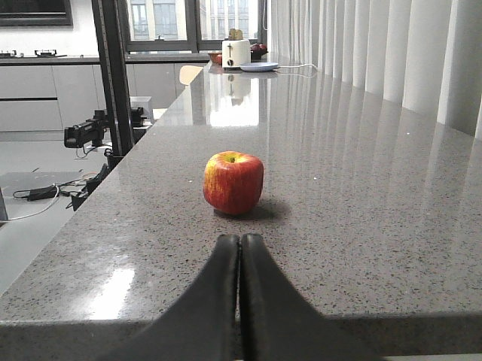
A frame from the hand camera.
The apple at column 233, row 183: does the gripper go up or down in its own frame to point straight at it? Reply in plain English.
For pointing at the apple at column 233, row 183, the required vertical shift in gripper coordinates is down.

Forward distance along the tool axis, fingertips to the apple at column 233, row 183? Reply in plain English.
Counting only the direction the gripper points, the apple at column 233, row 183 is ahead of the jaw tips by 27.2 centimetres.

